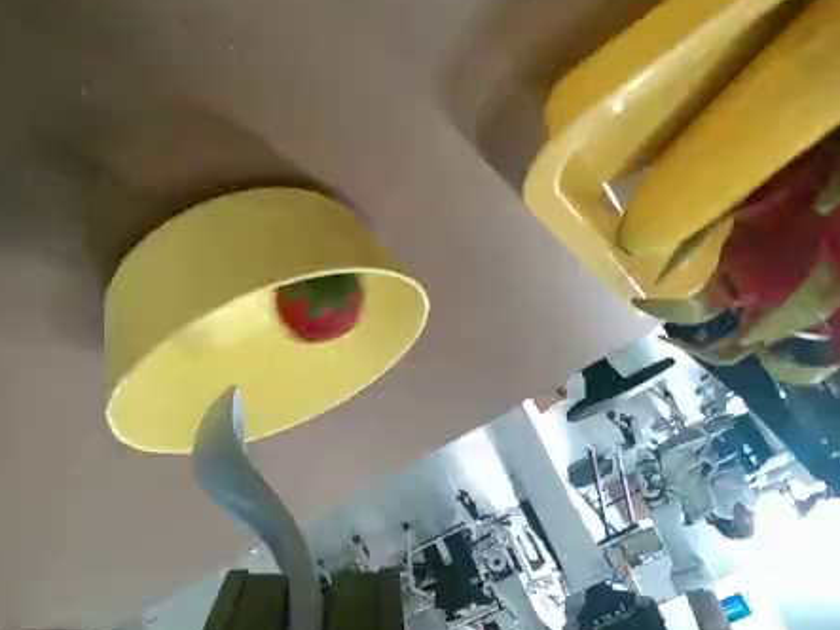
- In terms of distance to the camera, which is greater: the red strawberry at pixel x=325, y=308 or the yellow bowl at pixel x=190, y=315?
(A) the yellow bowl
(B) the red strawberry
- (B) the red strawberry
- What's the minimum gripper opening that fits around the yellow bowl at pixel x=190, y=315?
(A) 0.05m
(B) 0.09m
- (B) 0.09m
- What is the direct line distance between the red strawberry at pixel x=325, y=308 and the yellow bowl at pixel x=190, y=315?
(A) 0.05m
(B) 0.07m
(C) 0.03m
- (B) 0.07m
